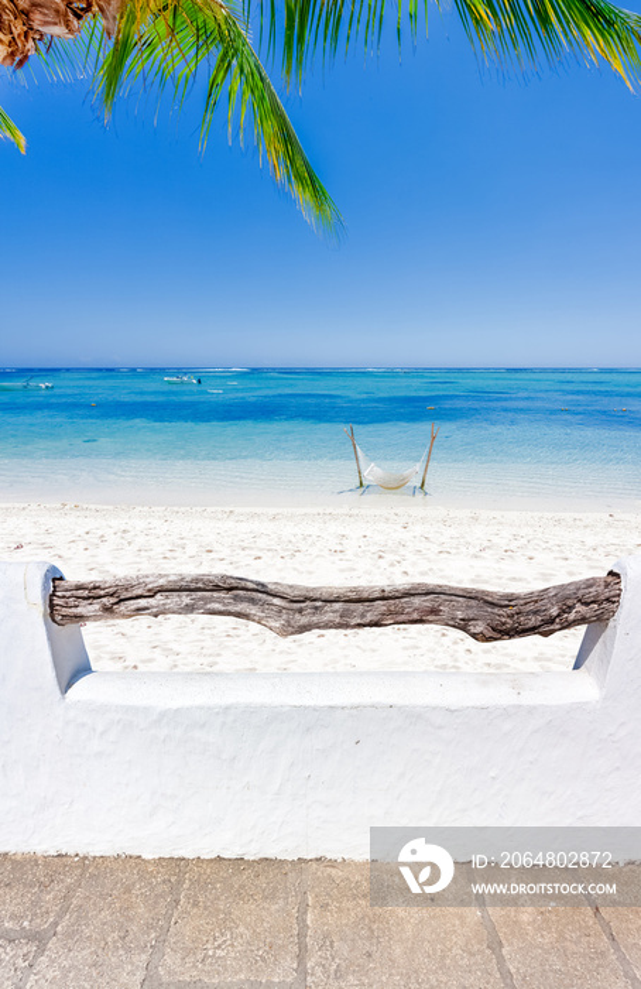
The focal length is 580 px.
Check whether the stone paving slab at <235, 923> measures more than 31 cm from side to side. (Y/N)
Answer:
Y
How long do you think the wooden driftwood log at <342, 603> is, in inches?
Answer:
75.1
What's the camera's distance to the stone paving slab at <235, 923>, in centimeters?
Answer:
195.6
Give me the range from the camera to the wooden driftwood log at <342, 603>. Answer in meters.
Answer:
1.975
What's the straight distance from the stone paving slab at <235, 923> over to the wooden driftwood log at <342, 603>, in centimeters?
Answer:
112.8
